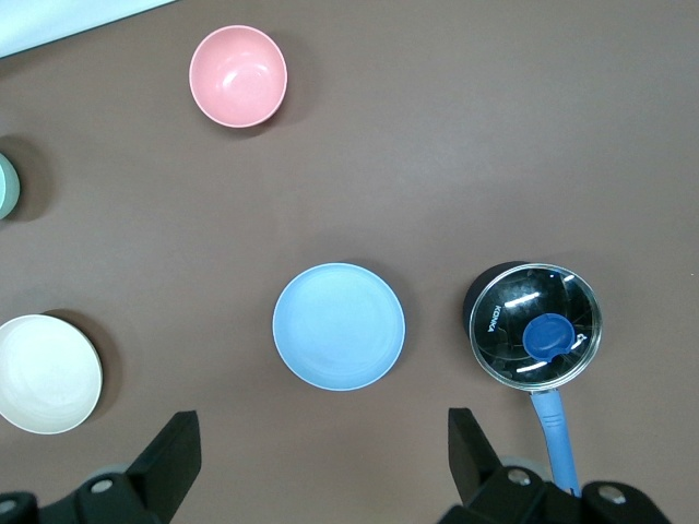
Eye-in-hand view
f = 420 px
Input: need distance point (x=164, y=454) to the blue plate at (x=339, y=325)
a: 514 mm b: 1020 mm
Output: a
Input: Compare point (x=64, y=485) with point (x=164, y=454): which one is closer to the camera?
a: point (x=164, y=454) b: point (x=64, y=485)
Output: a
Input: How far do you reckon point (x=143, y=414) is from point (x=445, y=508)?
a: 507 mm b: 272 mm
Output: a
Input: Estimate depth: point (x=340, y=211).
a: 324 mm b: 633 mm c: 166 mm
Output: b
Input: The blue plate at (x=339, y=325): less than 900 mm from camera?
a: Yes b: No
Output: a
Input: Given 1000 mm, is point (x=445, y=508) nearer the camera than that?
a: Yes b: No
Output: a
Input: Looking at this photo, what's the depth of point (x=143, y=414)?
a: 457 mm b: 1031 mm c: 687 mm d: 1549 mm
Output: c
